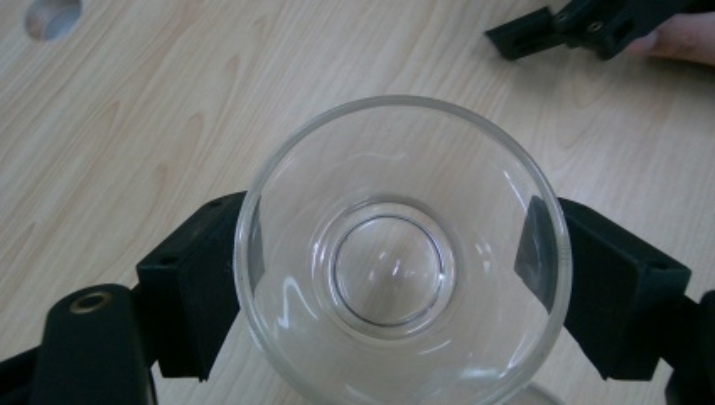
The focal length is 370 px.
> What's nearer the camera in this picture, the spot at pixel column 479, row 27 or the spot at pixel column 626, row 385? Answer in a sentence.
The nearer one is the spot at pixel column 626, row 385.
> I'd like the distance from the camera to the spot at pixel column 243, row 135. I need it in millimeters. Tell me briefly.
Depth: 243 millimeters.
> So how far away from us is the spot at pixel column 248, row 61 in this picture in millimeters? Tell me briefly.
Looks like 259 millimeters.
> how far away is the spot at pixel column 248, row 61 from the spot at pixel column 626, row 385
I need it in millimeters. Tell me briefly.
Approximately 296 millimeters.
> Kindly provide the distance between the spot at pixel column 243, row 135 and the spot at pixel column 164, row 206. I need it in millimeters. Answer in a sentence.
I get 68 millimeters.
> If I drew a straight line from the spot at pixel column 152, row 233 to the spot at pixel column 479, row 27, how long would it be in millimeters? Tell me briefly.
Approximately 254 millimeters.
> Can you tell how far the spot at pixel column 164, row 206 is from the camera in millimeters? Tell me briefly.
Close to 236 millimeters.
